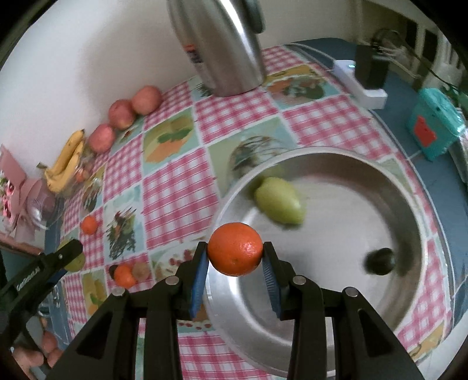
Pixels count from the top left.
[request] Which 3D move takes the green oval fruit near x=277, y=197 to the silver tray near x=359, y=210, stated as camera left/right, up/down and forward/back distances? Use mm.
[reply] right 94, then down 13, then back 2
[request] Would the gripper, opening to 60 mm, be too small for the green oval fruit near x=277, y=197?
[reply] Nope
